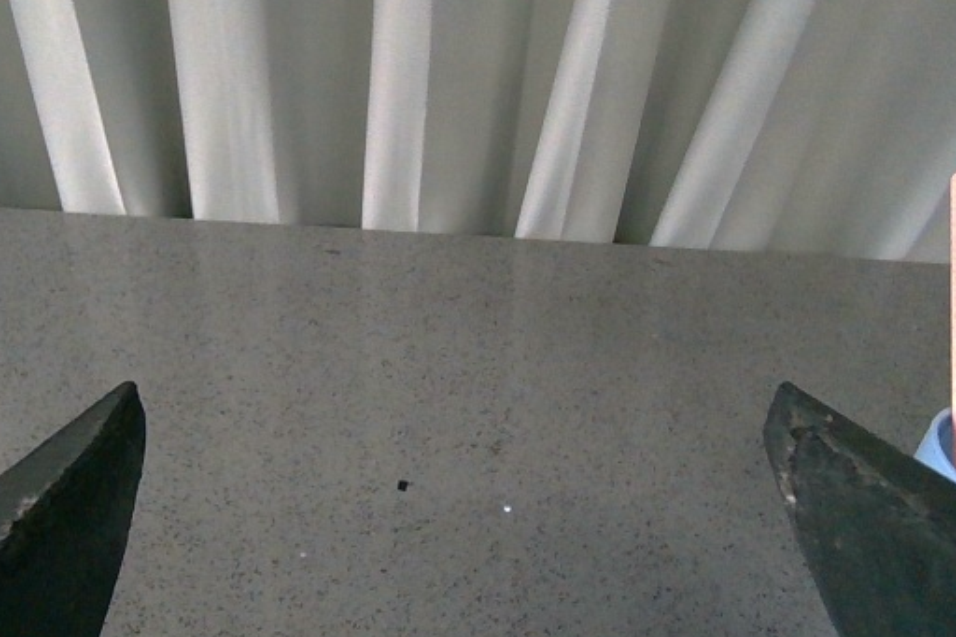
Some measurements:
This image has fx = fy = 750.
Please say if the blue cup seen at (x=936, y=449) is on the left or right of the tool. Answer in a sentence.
With respect to the fingers, the blue cup seen at (x=936, y=449) is located on the right.

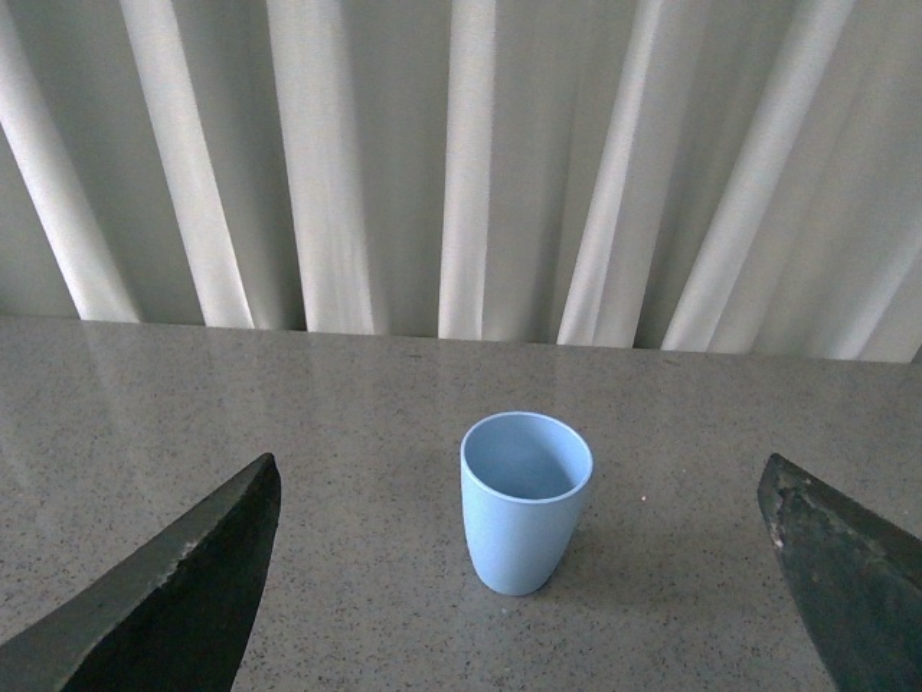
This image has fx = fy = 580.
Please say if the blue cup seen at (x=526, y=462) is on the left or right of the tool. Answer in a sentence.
With respect to the fingers, the blue cup seen at (x=526, y=462) is located on the right.

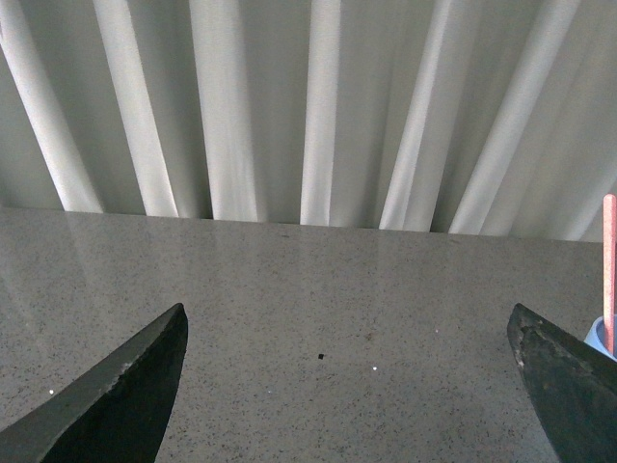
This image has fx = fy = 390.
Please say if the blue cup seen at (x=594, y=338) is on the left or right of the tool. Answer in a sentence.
With respect to the fingers, the blue cup seen at (x=594, y=338) is located on the right.

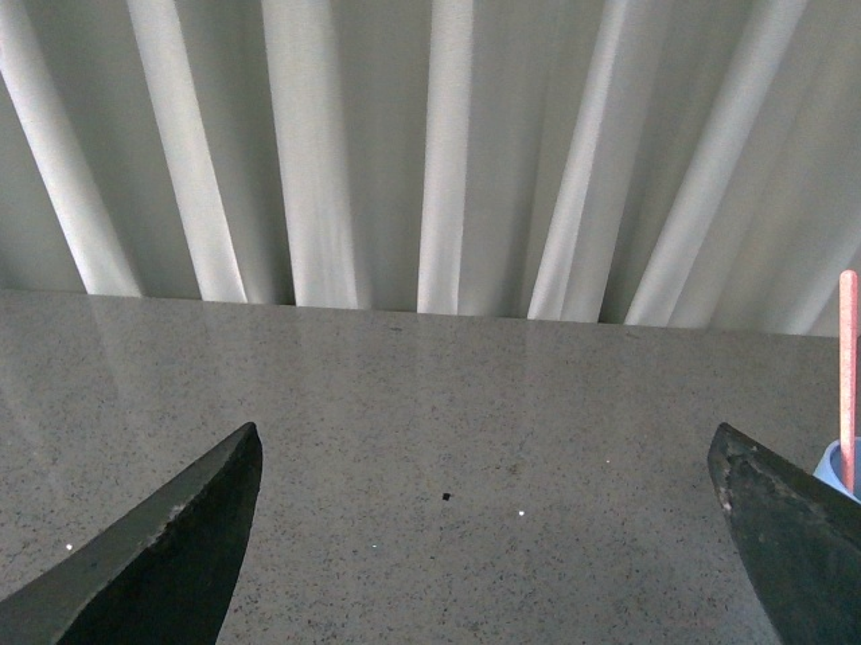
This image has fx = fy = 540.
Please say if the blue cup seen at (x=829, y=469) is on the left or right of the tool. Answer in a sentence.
With respect to the fingers, the blue cup seen at (x=829, y=469) is located on the right.

